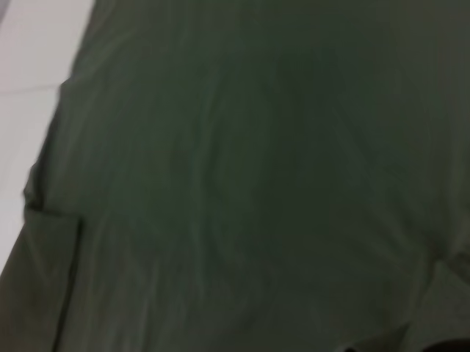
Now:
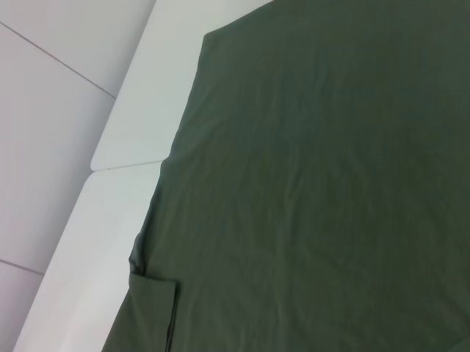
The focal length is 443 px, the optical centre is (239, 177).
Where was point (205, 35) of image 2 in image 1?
out of view
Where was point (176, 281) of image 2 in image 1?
[79, 216]
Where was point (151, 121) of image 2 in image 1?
[44, 39]
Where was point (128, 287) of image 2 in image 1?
[23, 223]
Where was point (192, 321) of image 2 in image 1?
[97, 256]
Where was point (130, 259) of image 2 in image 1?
[24, 192]
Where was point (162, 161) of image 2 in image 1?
[58, 85]
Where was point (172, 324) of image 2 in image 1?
[75, 261]
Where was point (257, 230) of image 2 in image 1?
[169, 157]
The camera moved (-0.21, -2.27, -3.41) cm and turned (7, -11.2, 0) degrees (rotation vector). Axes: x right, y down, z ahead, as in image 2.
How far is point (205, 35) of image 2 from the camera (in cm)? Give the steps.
Match in image 1: out of view, so can't triangulate
Estimated depth ≈ 77.7 cm
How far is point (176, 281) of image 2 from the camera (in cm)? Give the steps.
Match in image 1: (79, 216)
Lens distortion: small
Without the rotation = (79, 216) rotated by (-7, 11.2, 0) degrees = (170, 268)
Shift in y = 268 − 281 = -13 px
Pixels from centre = 268 − 177 = 91 px
Depth = (focal length × move down − pixels from centre × move ahead) ÷ shift = (443 × (-2.27) − 91 × (-3.41)) ÷ (-13) = (-1005.61 − (-310.31)) ÷ (-13) = -695.3 ÷ (-13) = 53.5 cm
